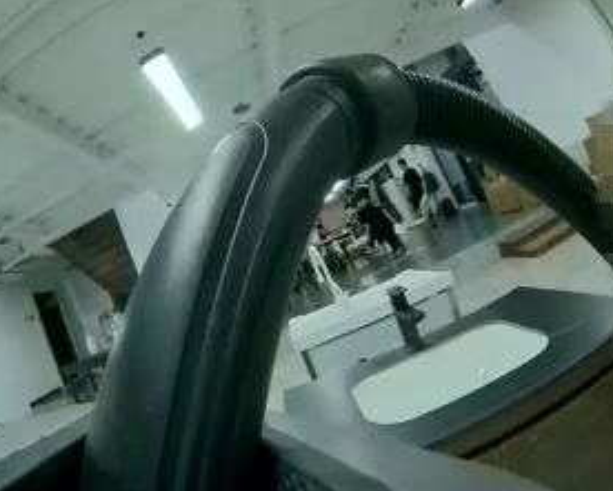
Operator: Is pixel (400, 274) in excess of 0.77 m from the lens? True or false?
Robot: true
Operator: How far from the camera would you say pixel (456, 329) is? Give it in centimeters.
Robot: 100.9 cm
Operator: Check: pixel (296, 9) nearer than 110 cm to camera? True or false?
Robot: false
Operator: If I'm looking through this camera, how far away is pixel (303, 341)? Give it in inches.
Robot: 55.3 in
